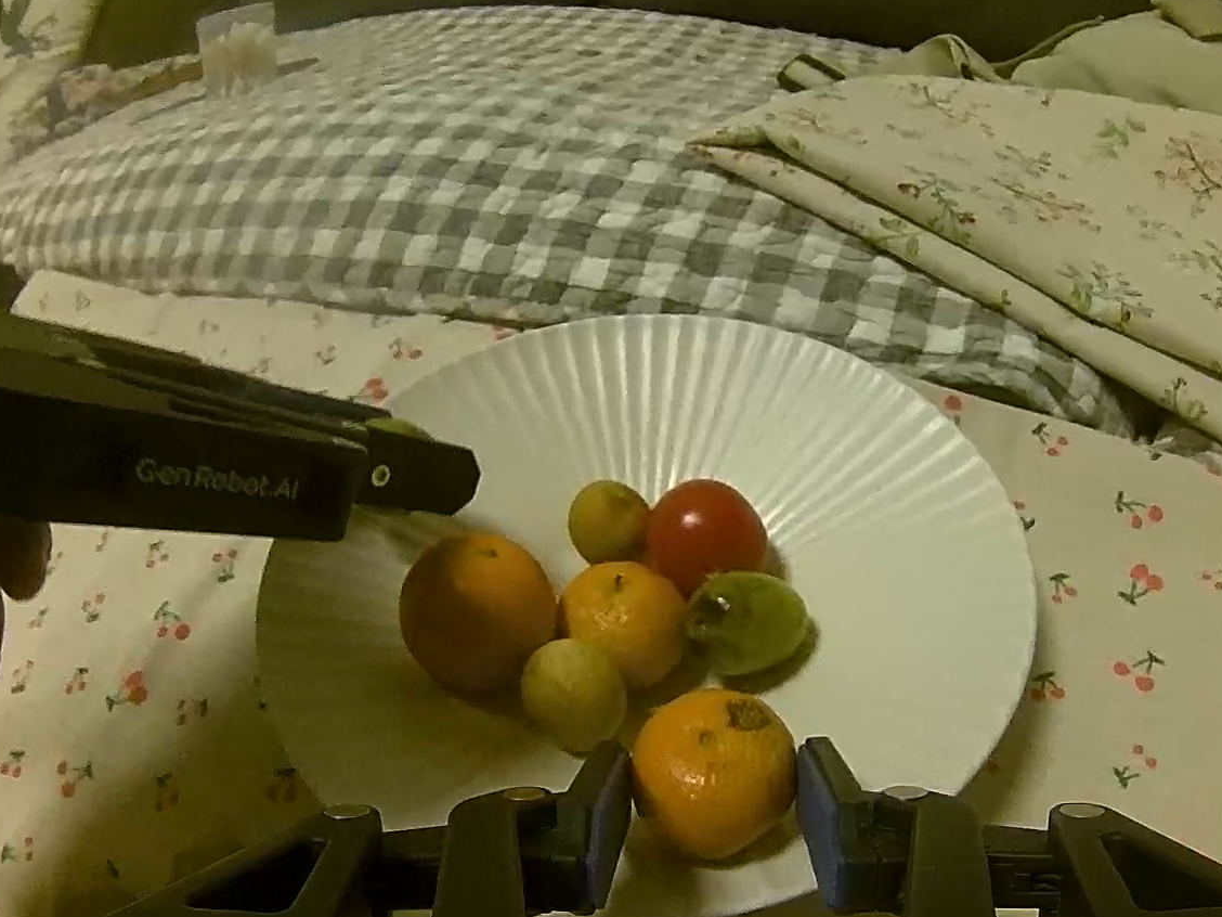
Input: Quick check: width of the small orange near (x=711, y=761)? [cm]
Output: roughly 2.8 centimetres
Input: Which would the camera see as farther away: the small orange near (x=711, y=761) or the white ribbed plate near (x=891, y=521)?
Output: the white ribbed plate
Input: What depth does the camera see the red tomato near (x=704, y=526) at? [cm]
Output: roughly 22.0 centimetres
